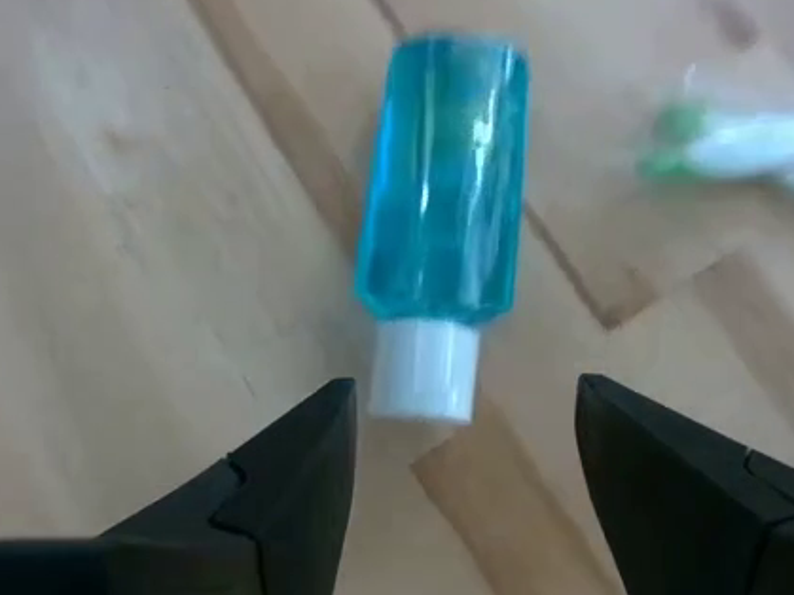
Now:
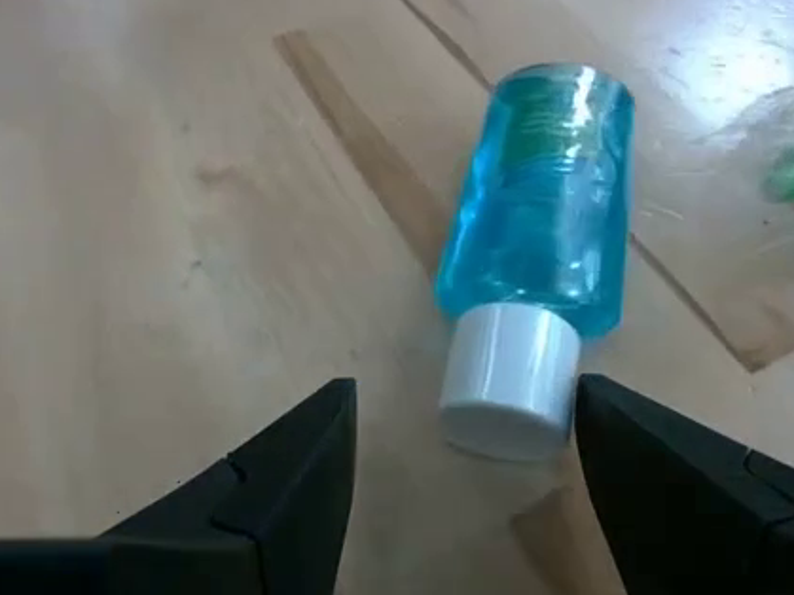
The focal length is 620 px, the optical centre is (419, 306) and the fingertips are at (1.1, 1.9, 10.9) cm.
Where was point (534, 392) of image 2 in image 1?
[451, 401]
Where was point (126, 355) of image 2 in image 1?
[73, 338]
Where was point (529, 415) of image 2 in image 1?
[449, 420]
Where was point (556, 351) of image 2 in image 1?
[462, 360]
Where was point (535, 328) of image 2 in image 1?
[447, 344]
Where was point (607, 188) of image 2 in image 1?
[504, 188]
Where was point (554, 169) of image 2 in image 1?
[462, 180]
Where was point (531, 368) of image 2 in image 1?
[447, 381]
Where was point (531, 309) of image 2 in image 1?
[442, 325]
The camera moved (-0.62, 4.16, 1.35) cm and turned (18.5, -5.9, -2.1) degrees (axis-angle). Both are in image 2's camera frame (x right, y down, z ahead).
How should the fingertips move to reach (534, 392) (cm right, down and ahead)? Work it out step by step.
Match in image 1: (451, 401)
Lens distortion: small
Corrected for the turn = (451, 401) rotated by (-18.5, 5.9, 2.1) degrees = (515, 630)
Disparity in y = 630 - 392 = 238 px
Pixels from centre = 630 - 306 = 324 px
Depth = (focal length * move down - pixels from centre * move ahead) / disparity = (620 * 4.16 - 324 * 1.35) / 238 = (2579.2 - 437.4) / 238 = 2141.8 / 238 = 9.0 cm
Right of the camera = (x - centre x) * depth / focal length = (534 - 419) * 9.0 / 620 = 1.7 cm
Down from the camera = (y - centre y) * depth / focal length = (392 - 306) * 9.0 / 620 = 1.2 cm
From the fingertips = (right, down, depth) - fingertips = (1.7, 1.2, 9.0) - (1.1, 1.9, 10.9) = (0.6, -0.7, -1.9) cm
If I closed now, would that point be between the fingertips? maybe
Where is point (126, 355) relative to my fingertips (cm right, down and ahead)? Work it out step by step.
Match in image 1: (73, 338)
Lens distortion: small
Corrected for the turn = (73, 338) rotated by (-18.5, 5.9, 2.1) degrees = (128, 530)
Disparity in y = 530 - 355 = 175 px
Pixels from centre = 530 - 306 = 224 px
Depth = (focal length * move down - pixels from centre * move ahead) / disparity = (620 * 4.16 - 224 * 1.35) / 175 = (2579.2 - 302.4) / 175 = 2276.8 / 175 = 13.0 cm
Right of the camera = (x - centre x) * depth / focal length = (126 - 419) * 13.0 / 620 = -6.1 cm
Down from the camera = (y - centre y) * depth / focal length = (355 - 306) * 13.0 / 620 = 1.0 cm
From the fingertips = (right, down, depth) - fingertips = (-6.1, 1.0, 13.0) - (1.1, 1.9, 10.9) = (-7.2, -0.9, 2.1) cm
If I closed now, would that point be between the fingertips? no
